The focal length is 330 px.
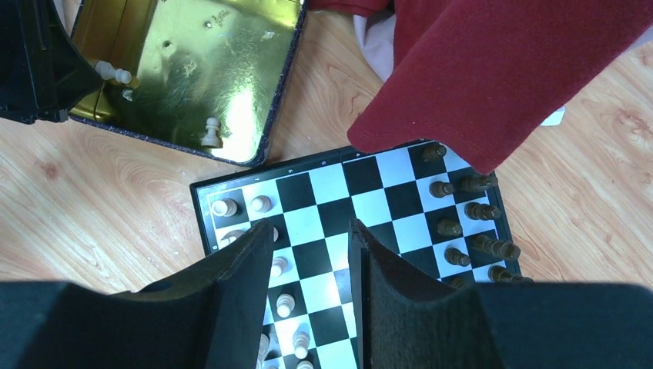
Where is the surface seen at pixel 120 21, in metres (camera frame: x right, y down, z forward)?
(-0.186, -0.148, 0.301)

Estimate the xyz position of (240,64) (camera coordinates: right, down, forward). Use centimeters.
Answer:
(-8.1, -11.7, 32.5)

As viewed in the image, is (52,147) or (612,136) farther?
(612,136)

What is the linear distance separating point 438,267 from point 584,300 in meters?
0.30

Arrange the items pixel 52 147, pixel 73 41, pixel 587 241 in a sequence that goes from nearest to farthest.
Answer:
pixel 73 41 < pixel 52 147 < pixel 587 241

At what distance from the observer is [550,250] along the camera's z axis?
0.33m

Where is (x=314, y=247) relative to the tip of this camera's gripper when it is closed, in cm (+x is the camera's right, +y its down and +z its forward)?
(-0.2, 4.1, 15.7)

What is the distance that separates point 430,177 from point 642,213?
23.3 centimetres

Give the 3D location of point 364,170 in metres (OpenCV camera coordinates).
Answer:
(0.039, -0.012, 0.312)

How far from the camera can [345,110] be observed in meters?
0.33

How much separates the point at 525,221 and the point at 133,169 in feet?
1.28

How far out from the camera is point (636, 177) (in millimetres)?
341

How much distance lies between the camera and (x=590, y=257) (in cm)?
33.5

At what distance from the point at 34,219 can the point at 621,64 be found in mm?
609

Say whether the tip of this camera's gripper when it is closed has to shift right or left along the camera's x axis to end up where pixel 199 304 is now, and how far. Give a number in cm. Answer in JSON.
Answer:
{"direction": "left", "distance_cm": 1.6}

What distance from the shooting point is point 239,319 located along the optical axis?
0.09 metres

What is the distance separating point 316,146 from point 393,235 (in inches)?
4.46

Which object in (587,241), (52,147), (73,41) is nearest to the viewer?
(73,41)

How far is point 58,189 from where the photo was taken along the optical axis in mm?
312

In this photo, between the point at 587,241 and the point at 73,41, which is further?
the point at 587,241

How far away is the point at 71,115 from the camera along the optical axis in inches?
10.74

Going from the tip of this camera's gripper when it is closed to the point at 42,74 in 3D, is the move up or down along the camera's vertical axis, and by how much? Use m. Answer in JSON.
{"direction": "up", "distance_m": 0.087}

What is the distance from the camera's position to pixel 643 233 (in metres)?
0.34

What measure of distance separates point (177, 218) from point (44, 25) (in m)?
0.18

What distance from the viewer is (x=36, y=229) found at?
1.014 feet

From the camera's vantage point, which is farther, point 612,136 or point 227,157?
point 612,136

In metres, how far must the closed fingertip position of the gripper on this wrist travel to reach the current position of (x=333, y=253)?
0.17
